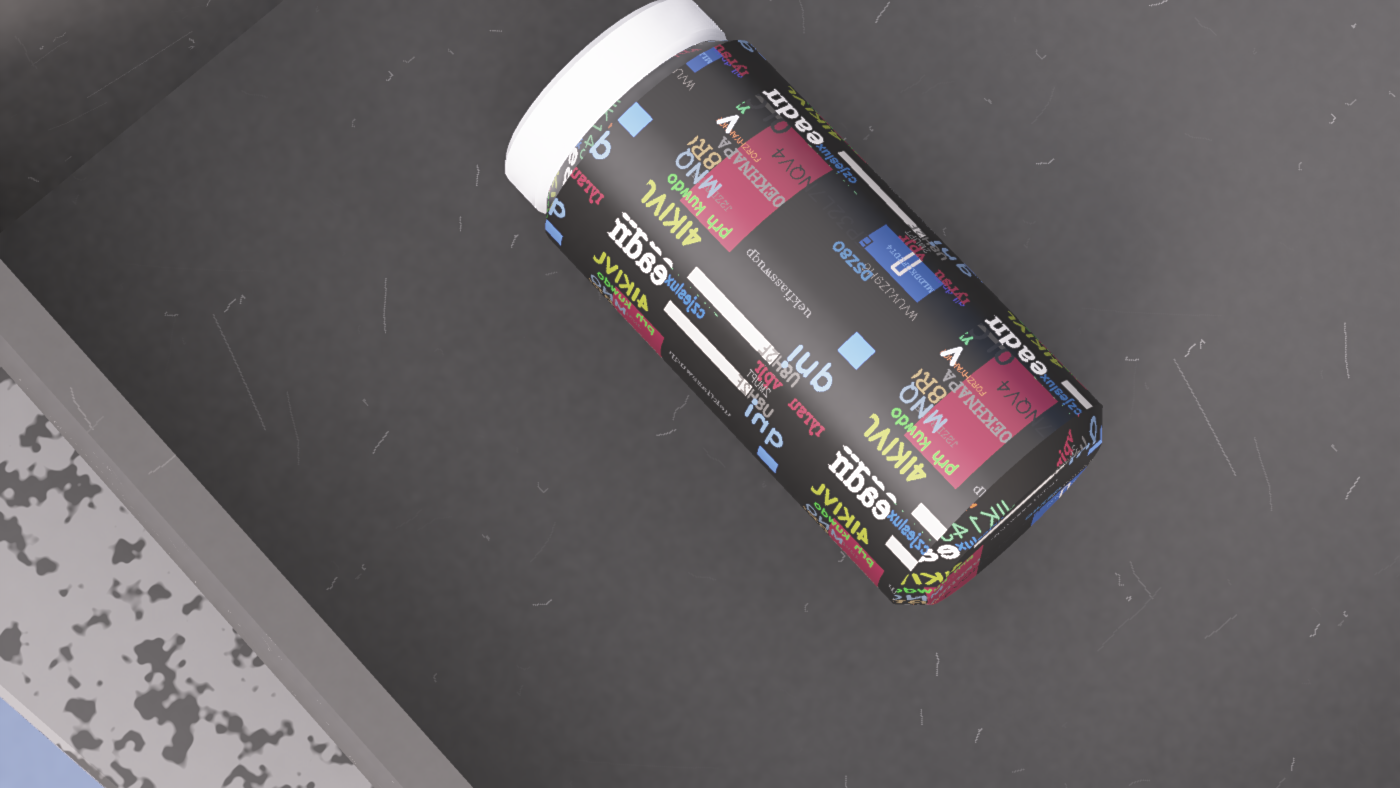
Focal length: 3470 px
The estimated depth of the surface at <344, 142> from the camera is 89.5 cm.
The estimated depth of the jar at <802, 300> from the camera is 81.2 cm.
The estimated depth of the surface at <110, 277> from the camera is 88.6 cm.
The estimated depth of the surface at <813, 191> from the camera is 82.1 cm.
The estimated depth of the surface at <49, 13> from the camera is 81.1 cm.
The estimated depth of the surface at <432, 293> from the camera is 88.4 cm.
